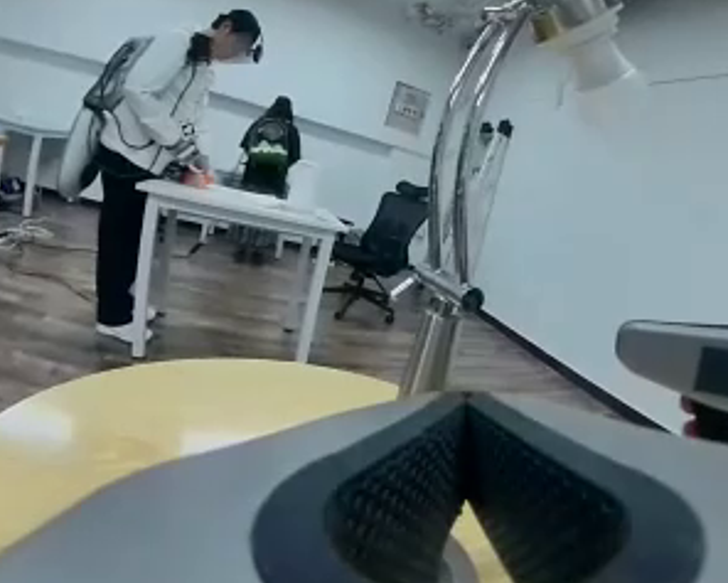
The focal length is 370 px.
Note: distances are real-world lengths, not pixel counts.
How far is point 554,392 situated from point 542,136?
2103 millimetres

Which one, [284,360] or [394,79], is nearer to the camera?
[284,360]

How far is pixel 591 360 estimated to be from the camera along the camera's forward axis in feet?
7.180

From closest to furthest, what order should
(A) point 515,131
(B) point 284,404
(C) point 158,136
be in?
(B) point 284,404, (C) point 158,136, (A) point 515,131

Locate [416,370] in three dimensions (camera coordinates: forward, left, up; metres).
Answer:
(0.198, -0.027, -0.042)

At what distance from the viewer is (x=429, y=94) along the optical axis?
397.6 centimetres

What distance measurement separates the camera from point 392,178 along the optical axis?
13.940 ft

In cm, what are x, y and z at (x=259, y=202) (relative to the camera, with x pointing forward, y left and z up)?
(176.2, 50.6, 40.5)

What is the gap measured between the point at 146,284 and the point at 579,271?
2544 mm

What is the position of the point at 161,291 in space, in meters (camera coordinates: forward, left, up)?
(2.078, 1.134, -0.031)

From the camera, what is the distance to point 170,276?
265.3 centimetres

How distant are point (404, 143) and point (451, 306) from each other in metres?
4.329

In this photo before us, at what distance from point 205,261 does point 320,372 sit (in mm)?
2868

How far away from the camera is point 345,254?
2.737m

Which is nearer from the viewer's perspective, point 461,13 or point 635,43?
point 635,43

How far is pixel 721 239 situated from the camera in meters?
1.362

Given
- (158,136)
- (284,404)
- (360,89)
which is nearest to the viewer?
(284,404)

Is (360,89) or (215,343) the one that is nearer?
(215,343)

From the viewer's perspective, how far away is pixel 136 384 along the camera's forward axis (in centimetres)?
45.0

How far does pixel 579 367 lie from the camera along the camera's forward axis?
2.290 meters

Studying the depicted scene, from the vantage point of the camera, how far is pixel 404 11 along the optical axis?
3.570 meters

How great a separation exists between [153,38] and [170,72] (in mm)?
186

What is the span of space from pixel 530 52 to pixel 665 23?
1.561 metres
